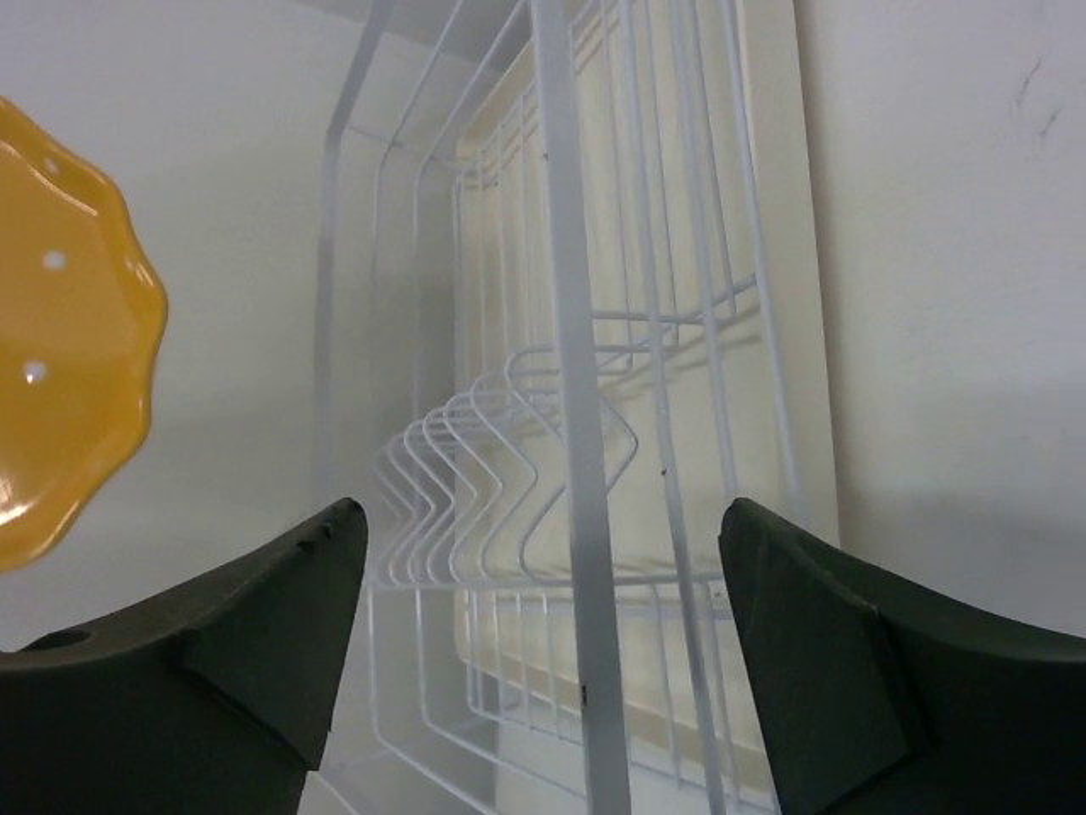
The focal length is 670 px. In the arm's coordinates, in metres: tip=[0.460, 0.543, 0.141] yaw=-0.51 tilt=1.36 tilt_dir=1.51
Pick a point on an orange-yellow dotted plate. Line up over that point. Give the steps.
Orange-yellow dotted plate: pixel (80, 289)
Where the gripper would land: (943, 529)
Offset right in the picture ≈ -0.146 m
Offset up in the picture ≈ 0.091 m
Picture right, in the arm's axes = (cos(yaw), sin(yaw)) = (cos(-0.51), sin(-0.51)) = (0.873, -0.488)
Picture up, in the arm's axes = (-sin(yaw), cos(yaw)) = (0.488, 0.873)
Move = offset right * picture right + offset up * picture up = -0.146 * (0.873, -0.488) + 0.091 * (0.488, 0.873) = (-0.083, 0.151) m
Target = tip + move = (0.460, 0.543) + (-0.083, 0.151) = (0.377, 0.694) m
Length of the move = sqrt((-0.083)^2 + 0.151^2) = 0.172 m
Lined up before moving (within 0.02 m)? 0.172 >= 0.02, so no
